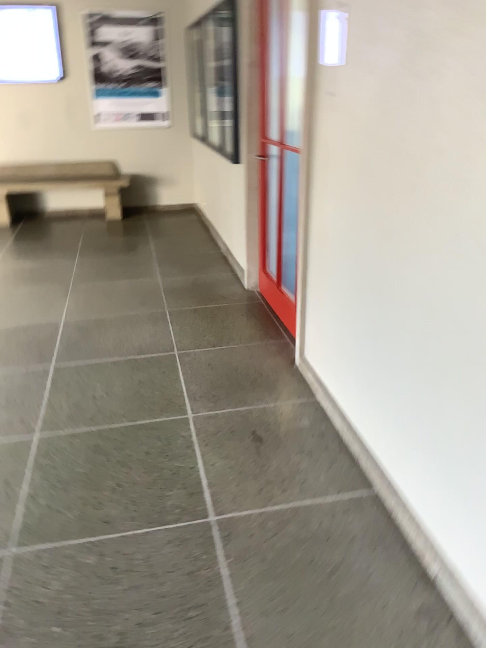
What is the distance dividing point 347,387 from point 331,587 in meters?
0.89

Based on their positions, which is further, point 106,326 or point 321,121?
point 106,326

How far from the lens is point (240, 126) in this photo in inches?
153

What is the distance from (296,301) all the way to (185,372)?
0.72 m

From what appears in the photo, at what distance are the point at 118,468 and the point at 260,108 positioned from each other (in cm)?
243

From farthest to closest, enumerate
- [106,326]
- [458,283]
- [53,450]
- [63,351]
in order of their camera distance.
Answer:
1. [106,326]
2. [63,351]
3. [53,450]
4. [458,283]

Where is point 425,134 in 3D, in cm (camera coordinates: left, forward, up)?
(-53, 160, 55)

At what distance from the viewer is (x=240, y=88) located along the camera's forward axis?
12.4 ft

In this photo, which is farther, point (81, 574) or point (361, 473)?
point (361, 473)

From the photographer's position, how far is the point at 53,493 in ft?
6.87

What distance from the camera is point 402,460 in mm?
1909

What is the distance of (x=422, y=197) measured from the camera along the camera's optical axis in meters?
1.64

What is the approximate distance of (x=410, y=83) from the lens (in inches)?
65.2

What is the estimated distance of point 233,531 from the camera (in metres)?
1.91

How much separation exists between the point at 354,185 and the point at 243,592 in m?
1.50

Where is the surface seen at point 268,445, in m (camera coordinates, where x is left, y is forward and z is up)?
(-0.11, 2.37, -0.54)

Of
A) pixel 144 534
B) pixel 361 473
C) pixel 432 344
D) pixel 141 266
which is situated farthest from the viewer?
pixel 141 266

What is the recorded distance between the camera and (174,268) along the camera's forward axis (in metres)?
4.59

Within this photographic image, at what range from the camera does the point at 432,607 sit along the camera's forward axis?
5.39ft

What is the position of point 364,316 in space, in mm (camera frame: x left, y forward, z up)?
(-472, 2137, 22)

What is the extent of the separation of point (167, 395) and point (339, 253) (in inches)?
44.0

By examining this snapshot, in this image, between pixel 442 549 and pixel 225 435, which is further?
pixel 225 435

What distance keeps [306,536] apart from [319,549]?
0.07 meters
